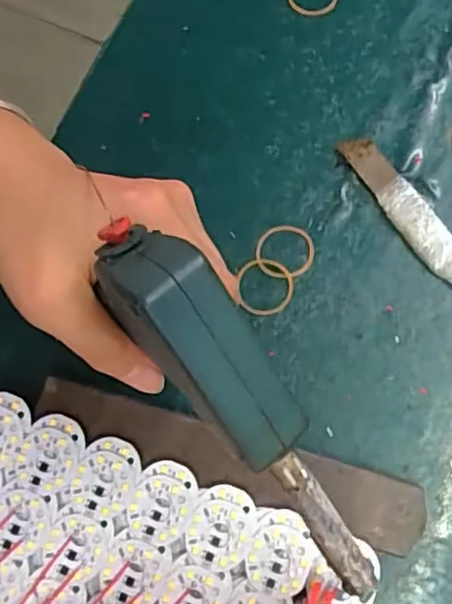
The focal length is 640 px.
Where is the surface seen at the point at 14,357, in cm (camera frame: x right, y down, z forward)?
(-11.5, 2.9, 36.7)

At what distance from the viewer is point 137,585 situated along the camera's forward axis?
31.6 centimetres

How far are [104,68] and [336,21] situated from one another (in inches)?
5.83

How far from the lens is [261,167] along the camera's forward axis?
0.37 m

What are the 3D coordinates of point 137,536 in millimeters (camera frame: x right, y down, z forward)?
(-41, 111, 320)

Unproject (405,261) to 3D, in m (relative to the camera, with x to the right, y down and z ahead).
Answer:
(0.101, -0.023, 0.352)

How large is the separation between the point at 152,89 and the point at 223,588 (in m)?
0.28

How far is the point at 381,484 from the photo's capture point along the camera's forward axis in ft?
1.04

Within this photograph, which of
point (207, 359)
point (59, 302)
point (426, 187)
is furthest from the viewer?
point (426, 187)

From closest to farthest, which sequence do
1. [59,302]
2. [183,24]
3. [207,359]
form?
[207,359] < [59,302] < [183,24]

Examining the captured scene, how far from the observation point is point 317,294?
353 mm

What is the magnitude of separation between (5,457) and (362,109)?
27.4 cm

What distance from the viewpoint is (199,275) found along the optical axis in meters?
0.21

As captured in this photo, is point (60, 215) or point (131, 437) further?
point (131, 437)

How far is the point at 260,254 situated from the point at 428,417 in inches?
4.98

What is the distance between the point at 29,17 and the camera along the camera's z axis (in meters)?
1.19

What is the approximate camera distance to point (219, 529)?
1.036 ft

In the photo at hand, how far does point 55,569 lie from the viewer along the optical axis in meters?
0.32

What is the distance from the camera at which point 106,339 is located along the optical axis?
261 millimetres

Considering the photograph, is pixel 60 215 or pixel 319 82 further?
pixel 319 82

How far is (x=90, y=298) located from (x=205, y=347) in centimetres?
7.1

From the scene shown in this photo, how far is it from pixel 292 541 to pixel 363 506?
3.9cm

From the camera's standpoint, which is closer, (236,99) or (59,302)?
(59,302)
